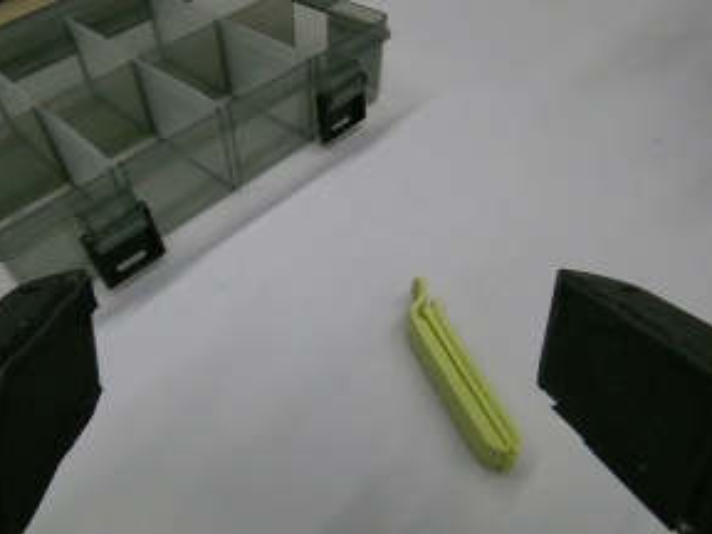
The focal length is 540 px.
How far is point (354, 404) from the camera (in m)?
0.168
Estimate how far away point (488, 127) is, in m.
0.252
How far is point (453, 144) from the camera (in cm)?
24.6
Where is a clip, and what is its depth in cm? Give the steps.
Pixel: (463, 384)
Edges: (410, 304), (510, 466)
Size in pixels = √((510 − 410)² + (466 − 304)²) = 190 px
True size ≈ 5.6 cm
Distance = focal length × true size ÷ size in pixels = 540 × 5.6 ÷ 190 = 15.9 cm
